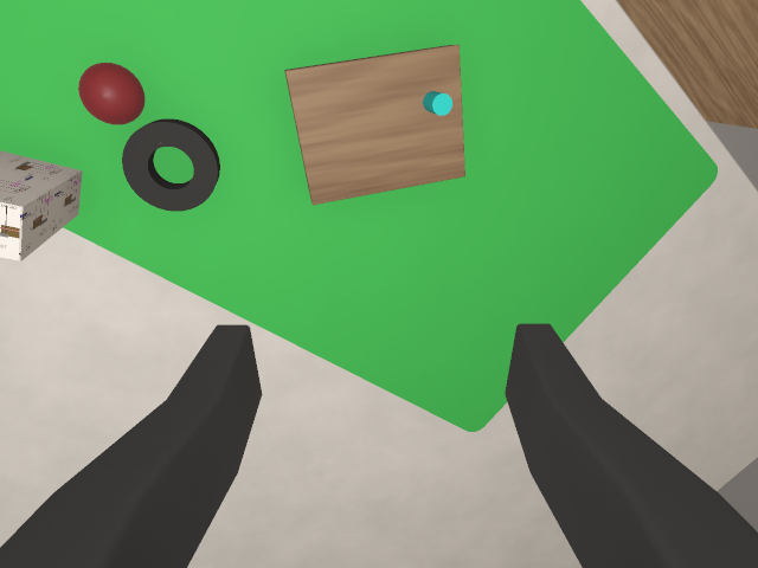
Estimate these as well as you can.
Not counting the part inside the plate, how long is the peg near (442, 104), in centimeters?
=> 2.4
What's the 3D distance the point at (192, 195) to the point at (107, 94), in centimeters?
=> 8.6
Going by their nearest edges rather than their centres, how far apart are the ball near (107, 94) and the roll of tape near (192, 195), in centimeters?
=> 0.6
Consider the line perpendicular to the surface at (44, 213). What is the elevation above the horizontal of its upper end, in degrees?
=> 0
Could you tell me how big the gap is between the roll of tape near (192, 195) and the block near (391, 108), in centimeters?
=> 6.4
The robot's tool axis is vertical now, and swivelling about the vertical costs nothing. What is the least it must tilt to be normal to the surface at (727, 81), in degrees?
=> 90
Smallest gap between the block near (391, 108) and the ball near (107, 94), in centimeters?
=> 9.9
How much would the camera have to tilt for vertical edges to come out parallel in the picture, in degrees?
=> 62
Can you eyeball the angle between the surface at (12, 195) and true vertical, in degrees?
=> 0
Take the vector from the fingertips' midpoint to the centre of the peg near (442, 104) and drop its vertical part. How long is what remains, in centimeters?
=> 10.3
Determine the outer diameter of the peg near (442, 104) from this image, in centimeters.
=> 1.5
